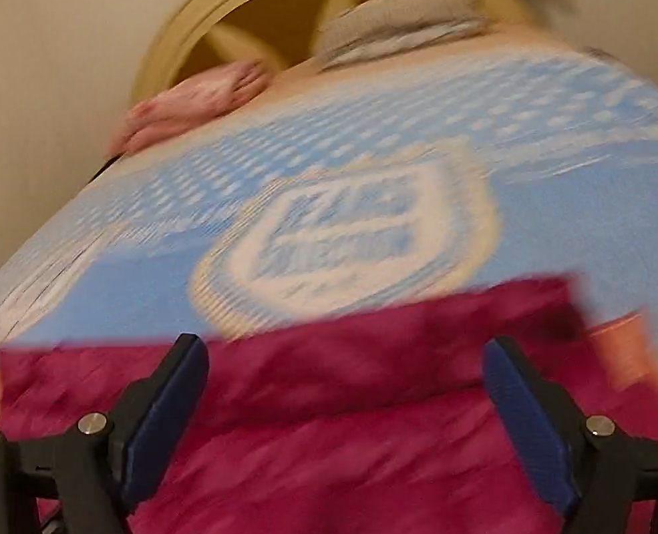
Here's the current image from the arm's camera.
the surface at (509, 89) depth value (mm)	623
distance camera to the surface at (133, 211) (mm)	749
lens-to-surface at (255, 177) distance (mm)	654
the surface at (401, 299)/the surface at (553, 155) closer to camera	surface at (401, 299)
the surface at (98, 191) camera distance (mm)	1046
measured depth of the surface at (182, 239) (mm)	563
